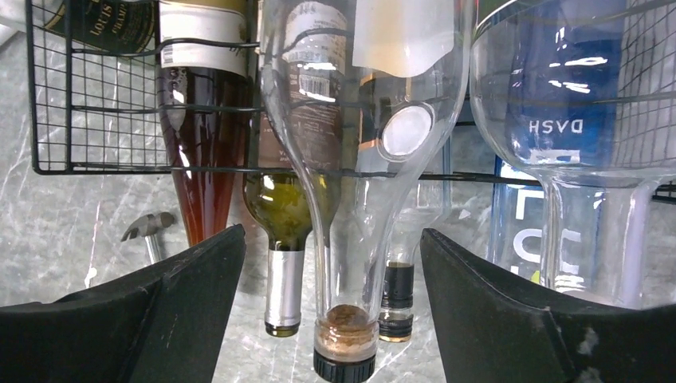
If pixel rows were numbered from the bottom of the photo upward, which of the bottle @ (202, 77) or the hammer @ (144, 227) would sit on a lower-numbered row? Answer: the hammer
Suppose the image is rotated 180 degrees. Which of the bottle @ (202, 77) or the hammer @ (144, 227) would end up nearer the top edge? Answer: the hammer
